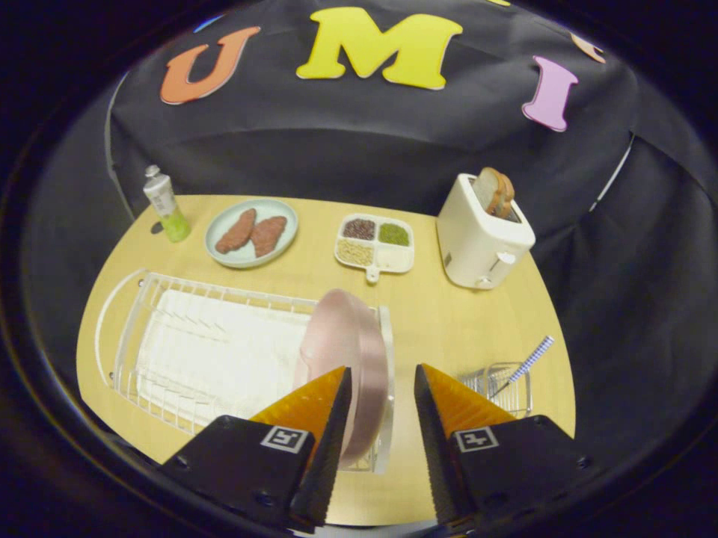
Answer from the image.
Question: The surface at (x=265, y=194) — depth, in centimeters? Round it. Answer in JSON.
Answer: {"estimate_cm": 67}

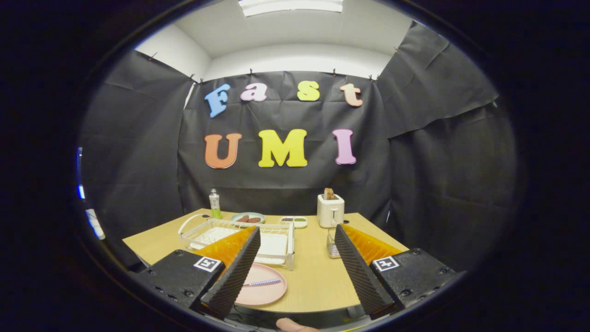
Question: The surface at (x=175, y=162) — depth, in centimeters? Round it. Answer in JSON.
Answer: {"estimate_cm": 92}

